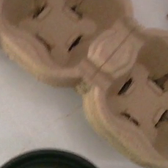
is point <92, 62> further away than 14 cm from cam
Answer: Yes.
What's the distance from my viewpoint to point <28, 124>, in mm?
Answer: 290 mm.
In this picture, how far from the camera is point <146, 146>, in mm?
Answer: 228 mm.
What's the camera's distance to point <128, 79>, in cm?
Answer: 27.7 cm.
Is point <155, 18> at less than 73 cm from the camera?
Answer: Yes.
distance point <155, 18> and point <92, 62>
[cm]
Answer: 15.1 cm.
